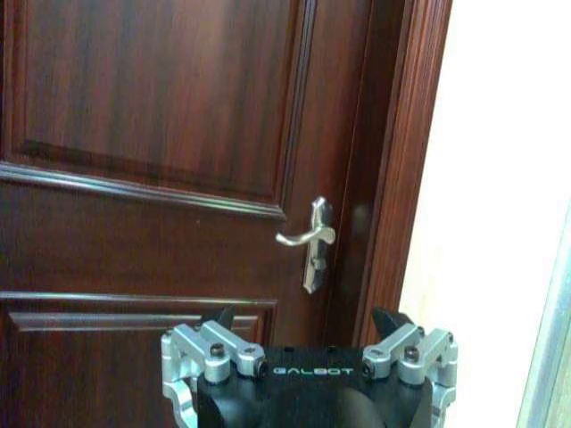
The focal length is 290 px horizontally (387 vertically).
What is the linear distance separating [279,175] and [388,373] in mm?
396

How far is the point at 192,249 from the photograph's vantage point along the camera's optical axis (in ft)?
1.530

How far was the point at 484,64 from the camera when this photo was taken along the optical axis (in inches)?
20.44

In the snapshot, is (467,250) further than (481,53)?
Yes

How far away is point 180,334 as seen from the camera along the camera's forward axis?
5.58 inches

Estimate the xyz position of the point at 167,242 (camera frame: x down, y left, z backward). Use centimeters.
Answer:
(2.8, 19.1, -45.2)

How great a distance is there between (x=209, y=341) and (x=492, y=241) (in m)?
0.635

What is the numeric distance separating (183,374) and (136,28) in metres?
0.393

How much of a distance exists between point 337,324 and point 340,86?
0.324 metres

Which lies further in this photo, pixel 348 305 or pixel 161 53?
pixel 348 305

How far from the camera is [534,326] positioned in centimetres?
68.8

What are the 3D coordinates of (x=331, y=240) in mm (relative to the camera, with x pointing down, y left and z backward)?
(29, -72, -506)

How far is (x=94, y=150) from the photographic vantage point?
1.324ft

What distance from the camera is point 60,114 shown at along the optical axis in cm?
38.5

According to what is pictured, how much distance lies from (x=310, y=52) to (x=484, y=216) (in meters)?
0.414

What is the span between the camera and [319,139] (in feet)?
1.703

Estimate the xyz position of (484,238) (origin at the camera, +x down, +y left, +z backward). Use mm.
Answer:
(31, -390, -580)

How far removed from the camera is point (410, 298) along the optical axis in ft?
1.741

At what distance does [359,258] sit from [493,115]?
13.03 inches

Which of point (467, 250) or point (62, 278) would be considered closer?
point (62, 278)

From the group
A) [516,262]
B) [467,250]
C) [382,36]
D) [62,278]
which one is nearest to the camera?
[62,278]

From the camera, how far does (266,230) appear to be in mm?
505

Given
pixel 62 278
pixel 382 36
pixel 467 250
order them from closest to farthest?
1. pixel 62 278
2. pixel 382 36
3. pixel 467 250
